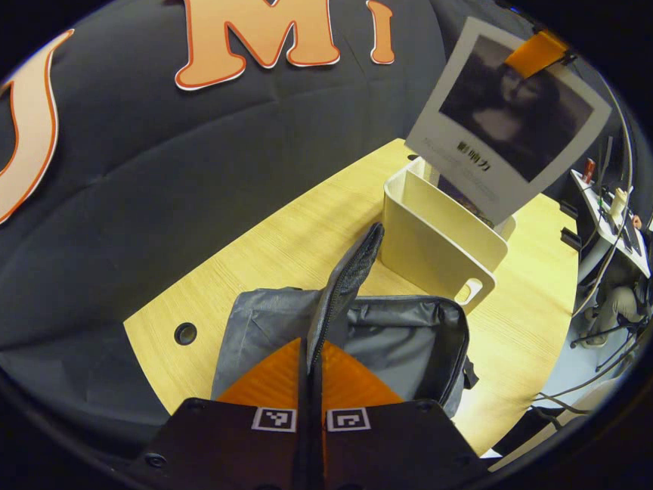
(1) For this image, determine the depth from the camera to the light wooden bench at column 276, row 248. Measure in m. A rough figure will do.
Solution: Close to 0.54 meters.
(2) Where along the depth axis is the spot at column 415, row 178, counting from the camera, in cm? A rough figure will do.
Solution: It's about 39 centimeters away.
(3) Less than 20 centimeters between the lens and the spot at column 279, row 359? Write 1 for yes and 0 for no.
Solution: 1
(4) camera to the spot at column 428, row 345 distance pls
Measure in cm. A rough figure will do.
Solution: That's 33 centimeters.
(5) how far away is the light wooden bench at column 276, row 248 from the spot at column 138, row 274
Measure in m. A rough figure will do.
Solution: Best guess: 0.31 meters.
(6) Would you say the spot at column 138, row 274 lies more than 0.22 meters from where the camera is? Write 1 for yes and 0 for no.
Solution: 1
